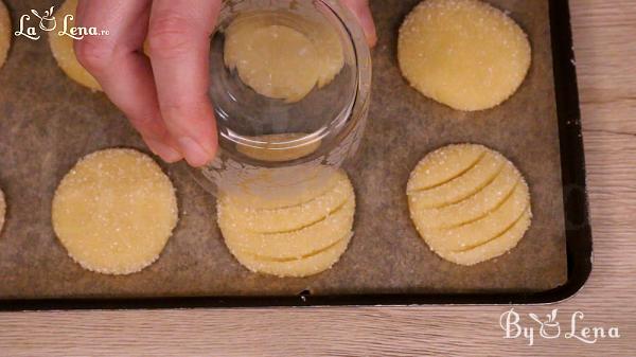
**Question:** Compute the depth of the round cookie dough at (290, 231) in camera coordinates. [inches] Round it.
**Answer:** 20 in

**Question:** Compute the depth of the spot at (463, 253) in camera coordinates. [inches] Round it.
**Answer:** 20 in

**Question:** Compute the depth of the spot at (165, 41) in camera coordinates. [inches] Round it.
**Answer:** 16 in

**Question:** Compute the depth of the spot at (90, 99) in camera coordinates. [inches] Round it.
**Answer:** 21 in

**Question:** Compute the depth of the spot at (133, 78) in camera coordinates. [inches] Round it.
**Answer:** 17 in

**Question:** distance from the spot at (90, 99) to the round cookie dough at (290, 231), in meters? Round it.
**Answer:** 0.12 m

